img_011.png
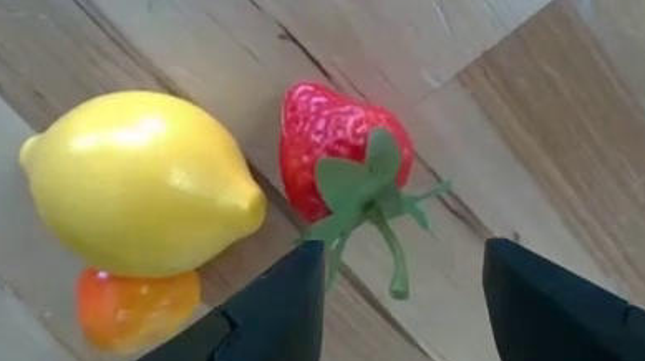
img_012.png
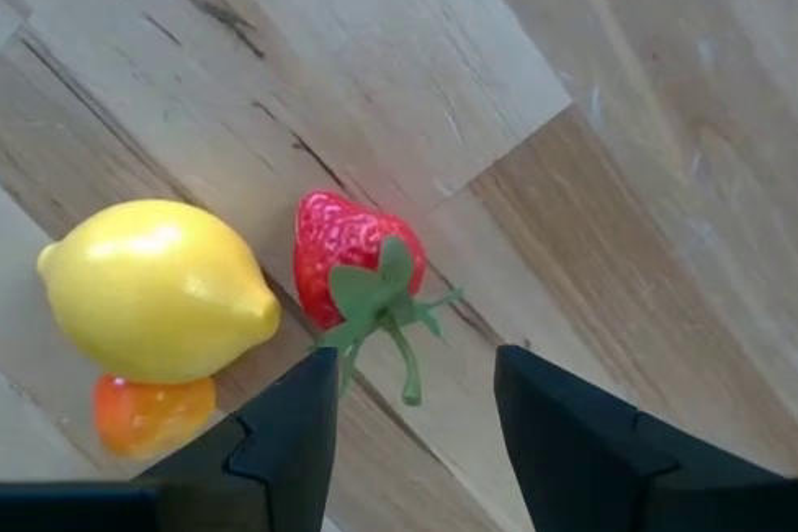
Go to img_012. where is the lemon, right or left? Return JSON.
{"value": "left"}
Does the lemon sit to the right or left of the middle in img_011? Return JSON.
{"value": "left"}
